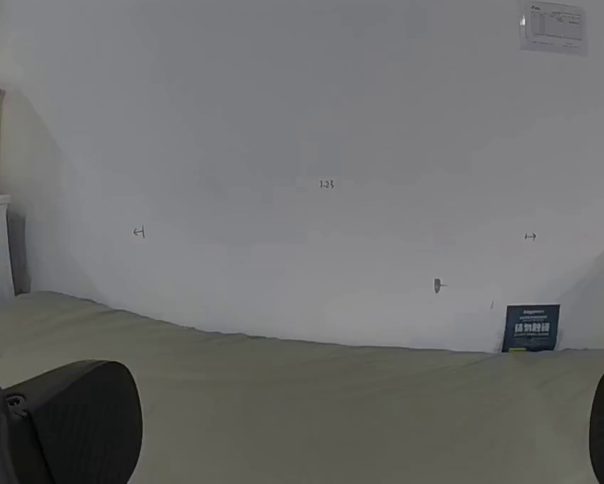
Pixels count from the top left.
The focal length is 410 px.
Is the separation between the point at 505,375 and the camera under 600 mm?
No
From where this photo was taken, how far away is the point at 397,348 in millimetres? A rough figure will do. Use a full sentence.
Looking through the camera, the point at 397,348 is about 1141 mm away.
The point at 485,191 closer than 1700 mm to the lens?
Yes
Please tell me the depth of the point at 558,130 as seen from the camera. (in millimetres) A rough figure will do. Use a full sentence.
The image puts the point at 558,130 at a depth of 969 mm.
